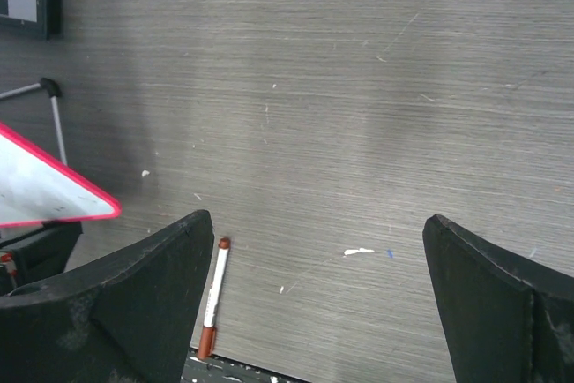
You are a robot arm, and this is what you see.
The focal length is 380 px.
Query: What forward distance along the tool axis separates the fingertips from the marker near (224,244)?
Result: approx. 10.8 centimeters
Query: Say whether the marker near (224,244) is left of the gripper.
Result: yes
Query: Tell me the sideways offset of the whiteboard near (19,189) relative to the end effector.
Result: left: 27.7 centimeters
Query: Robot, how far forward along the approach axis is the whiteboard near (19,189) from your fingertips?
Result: approx. 13.2 centimeters
